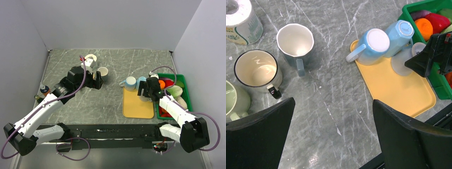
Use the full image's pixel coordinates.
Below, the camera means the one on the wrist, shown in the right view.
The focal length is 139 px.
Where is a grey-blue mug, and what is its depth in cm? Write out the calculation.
Position in the image: (295, 40)
Endpoints: (284, 57), (313, 38)
Apparent size = √((313 - 284)² + (57 - 38)²) = 35 px
Actual size ≈ 7.8 cm
Depth = focal length · actual size / apparent size = 139 · 7.8 / 35 = 31.0 cm
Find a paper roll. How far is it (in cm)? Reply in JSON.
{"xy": [240, 15], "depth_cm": 31.3}
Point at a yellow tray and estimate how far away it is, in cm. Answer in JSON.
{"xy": [406, 95], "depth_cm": 46.3}
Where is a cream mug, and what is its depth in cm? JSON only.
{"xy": [255, 72], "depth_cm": 37.1}
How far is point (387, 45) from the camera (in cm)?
38.5
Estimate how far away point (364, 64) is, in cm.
44.7
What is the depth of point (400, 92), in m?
0.462
